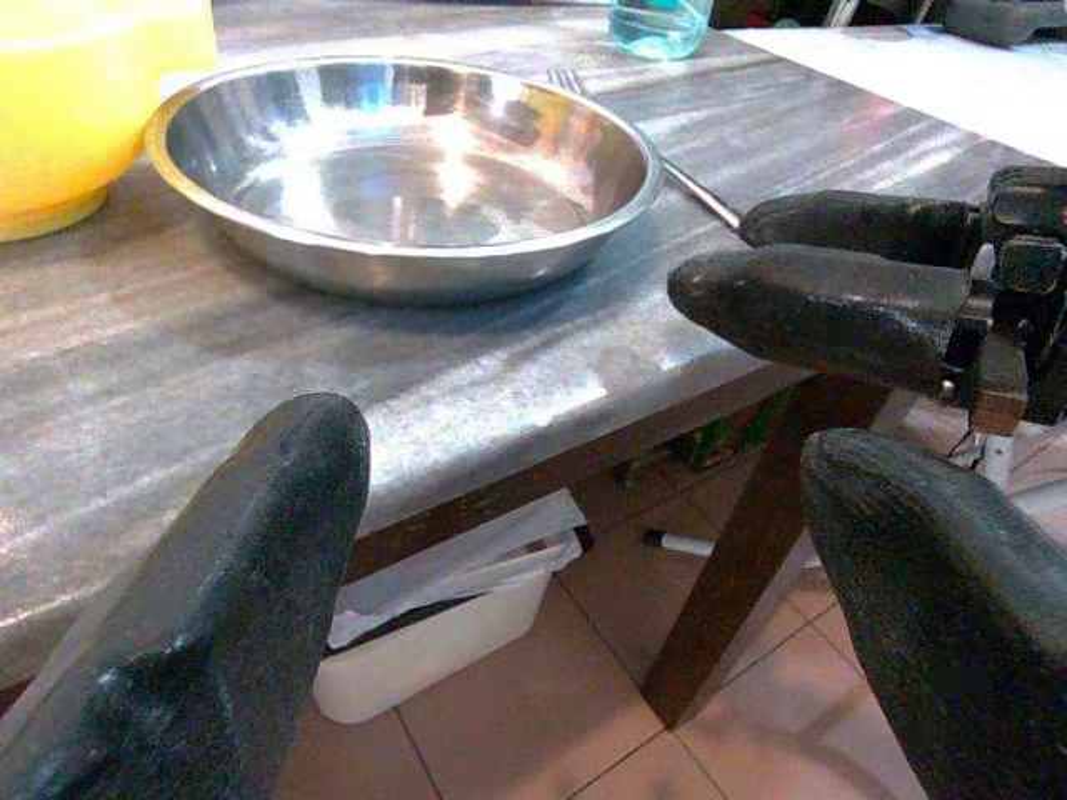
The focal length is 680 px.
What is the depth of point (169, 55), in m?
0.21
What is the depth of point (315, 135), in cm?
25.4
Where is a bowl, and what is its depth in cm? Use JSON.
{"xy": [400, 169], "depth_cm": 26.3}
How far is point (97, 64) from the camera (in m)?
0.18
